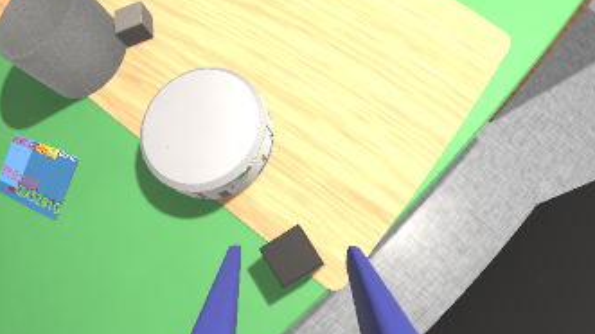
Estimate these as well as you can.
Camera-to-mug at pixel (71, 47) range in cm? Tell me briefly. Looks like 25.6 cm.
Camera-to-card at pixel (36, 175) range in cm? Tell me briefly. Looks like 29.9 cm.
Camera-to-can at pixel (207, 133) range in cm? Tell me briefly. Looks like 25.0 cm.
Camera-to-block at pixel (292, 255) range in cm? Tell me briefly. Looks like 23.3 cm.
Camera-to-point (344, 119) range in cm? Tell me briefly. Looks like 27.9 cm.
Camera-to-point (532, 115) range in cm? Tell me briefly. Looks like 89.8 cm.
